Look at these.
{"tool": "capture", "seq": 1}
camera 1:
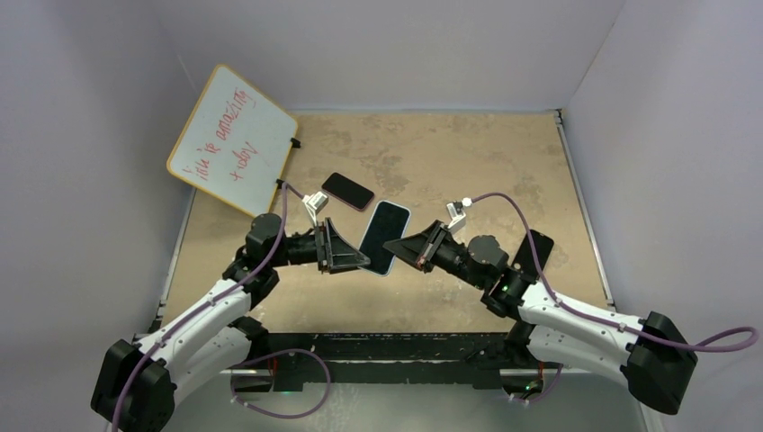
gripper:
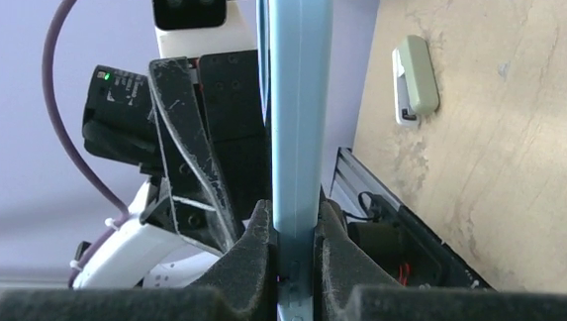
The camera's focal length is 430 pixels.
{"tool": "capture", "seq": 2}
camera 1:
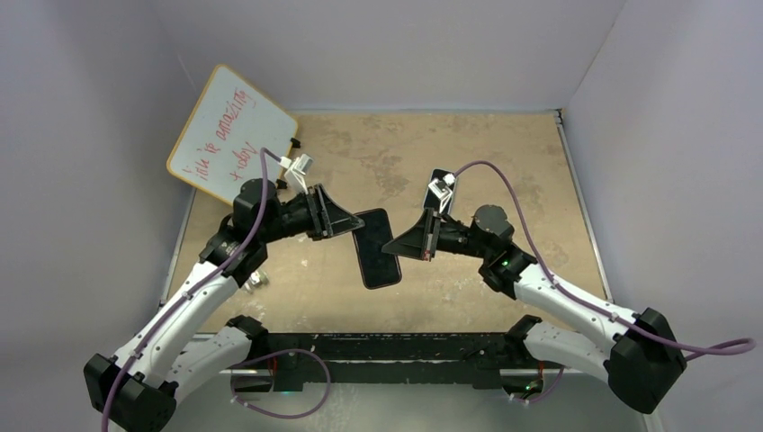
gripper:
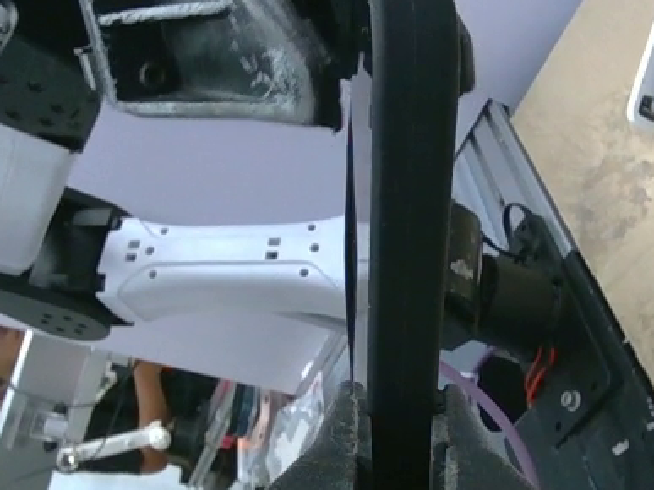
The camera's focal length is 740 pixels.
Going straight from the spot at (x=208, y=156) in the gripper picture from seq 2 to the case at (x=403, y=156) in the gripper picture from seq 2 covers 27.2 inches.
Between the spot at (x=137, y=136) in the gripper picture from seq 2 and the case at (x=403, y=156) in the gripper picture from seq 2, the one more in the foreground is the case at (x=403, y=156) in the gripper picture from seq 2.
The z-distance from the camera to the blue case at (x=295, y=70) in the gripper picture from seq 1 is 3.3 inches.
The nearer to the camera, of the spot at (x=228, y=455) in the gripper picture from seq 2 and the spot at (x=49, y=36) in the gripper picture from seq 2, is the spot at (x=49, y=36) in the gripper picture from seq 2.
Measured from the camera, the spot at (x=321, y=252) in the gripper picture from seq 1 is 3.8 inches away.
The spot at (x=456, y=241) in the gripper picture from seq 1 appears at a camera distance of 16.5 inches.
